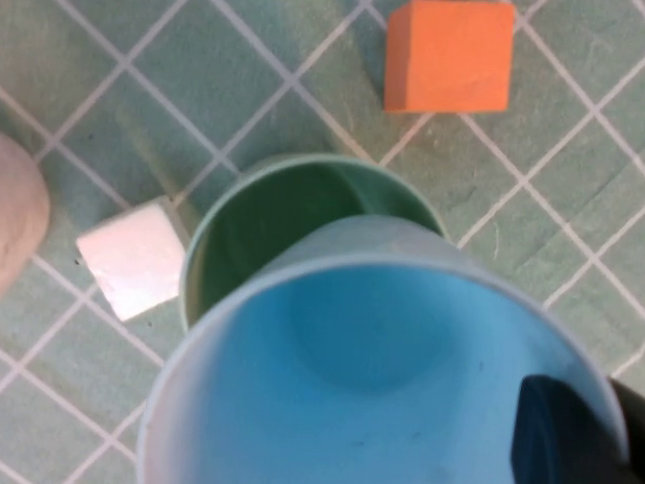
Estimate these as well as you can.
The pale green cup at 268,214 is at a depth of 25 centimetres.
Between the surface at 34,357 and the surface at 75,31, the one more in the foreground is the surface at 75,31.
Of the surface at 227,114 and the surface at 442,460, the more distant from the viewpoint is the surface at 227,114.
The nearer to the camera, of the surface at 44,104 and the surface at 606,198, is the surface at 44,104.
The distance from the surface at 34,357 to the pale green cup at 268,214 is 12 centimetres.
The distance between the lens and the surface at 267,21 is 25 centimetres.
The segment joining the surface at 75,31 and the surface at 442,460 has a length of 20 centimetres.
